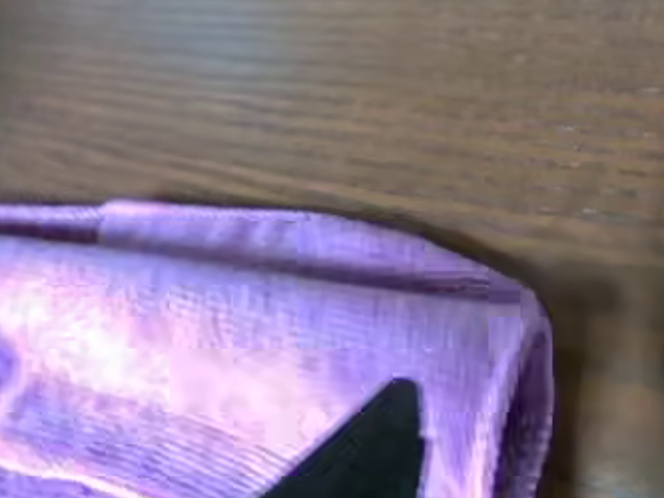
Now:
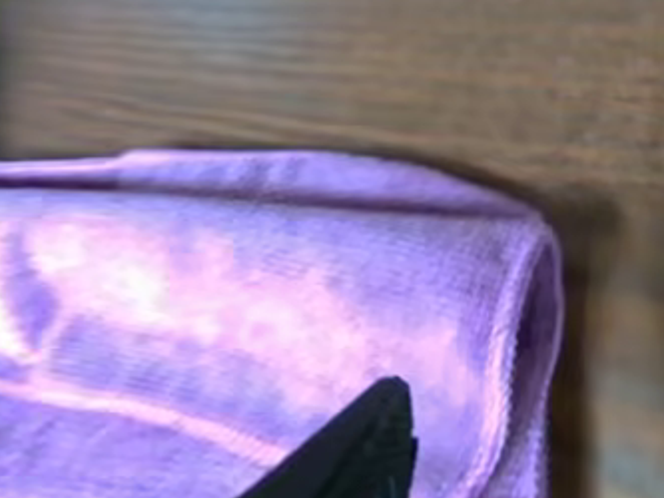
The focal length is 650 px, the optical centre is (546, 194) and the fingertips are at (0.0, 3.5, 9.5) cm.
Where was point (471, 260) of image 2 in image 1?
[456, 350]
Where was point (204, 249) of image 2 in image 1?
[175, 316]
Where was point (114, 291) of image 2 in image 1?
[78, 353]
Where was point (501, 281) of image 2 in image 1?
[487, 378]
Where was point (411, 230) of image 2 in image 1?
[395, 309]
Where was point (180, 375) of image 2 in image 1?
[142, 447]
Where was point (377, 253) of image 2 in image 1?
[358, 334]
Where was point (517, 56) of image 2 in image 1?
[517, 122]
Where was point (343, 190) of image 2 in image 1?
[329, 256]
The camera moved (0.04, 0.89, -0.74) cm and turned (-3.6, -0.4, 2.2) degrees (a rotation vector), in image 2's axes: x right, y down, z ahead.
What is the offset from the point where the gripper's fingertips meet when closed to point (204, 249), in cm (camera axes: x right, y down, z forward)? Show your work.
Same point in image 1: (175, 316)
Lens distortion: small
With the camera's turn undone = (175, 316) rotated by (3.6, 0.4, -2.2) degrees = (189, 288)
Parallax in y = 288 − 249 = 39 px
Pixels from centre = 288 − 194 = 94 px
Depth = (focal length × move down − pixels from centre × move ahead) / parallax = (650 × 0.89 − 94 × (-0.74)) / 39 = (578.5 − (-69.56)) / 39 = 648.06 / 39 = 16.6 cm
Right of the camera = (x − centre x) × depth / focal length = (204 − 546) × 16.6 / 650 = -8.7 cm
Down from the camera = (y − centre y) × depth / focal length = (249 − 194) × 16.6 / 650 = 1.4 cm
From the fingertips = (right, down, depth) − fingertips = (-8.7, 1.4, 16.6) − (0.0, 3.5, 9.5) = (-8.7, -2.1, 7.1) cm
Between the fingers? no
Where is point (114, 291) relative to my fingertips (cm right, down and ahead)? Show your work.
Same point in image 1: (78, 353)
Lens distortion: small
With the camera's turn undone = (78, 353) rotated by (3.6, 0.4, -2.2) degrees = (97, 327)
Parallax in y = 327 − 291 = 36 px
Pixels from centre = 327 − 194 = 133 px
Depth = (focal length × move down − pixels from centre × move ahead) / parallax = (650 × 0.89 − 133 × (-0.74)) / 36 = (578.5 − (-98.42)) / 36 = 676.92 / 36 = 18.8 cm
Right of the camera ≈ -12.7 cm
Down from the camera ≈ 2.9 cm
From the fingertips = (right, down, depth) − fingertips = (-12.7, 2.9, 18.8) − (0.0, 3.5, 9.5) = (-12.7, -0.6, 9.3) cm
Between the fingers? no
